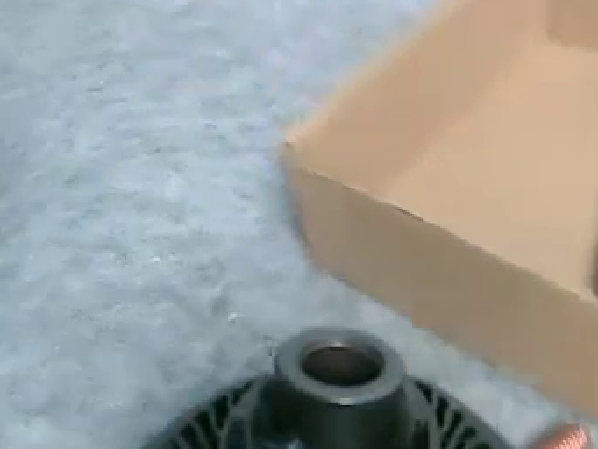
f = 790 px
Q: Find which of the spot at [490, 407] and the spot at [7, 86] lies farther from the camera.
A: spot at [7, 86]
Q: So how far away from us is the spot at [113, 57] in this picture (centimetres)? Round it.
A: 37
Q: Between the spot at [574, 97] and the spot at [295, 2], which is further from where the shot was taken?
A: spot at [295, 2]
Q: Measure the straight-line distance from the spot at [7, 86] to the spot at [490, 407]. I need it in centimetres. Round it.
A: 26
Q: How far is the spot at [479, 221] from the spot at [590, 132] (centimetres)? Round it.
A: 6
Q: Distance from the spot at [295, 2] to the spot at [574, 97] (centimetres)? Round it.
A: 15
